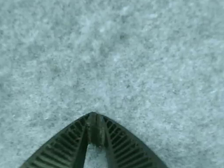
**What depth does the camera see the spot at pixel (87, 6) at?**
roughly 9.8 cm

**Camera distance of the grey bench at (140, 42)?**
roughly 10.1 cm

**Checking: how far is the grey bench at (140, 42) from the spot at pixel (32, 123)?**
roughly 7.8 cm

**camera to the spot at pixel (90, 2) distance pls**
roughly 9.7 cm

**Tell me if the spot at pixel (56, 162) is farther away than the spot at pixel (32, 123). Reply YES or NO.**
NO

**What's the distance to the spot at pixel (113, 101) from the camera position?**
roughly 11.1 cm

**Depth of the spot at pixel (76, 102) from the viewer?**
roughly 11.2 cm

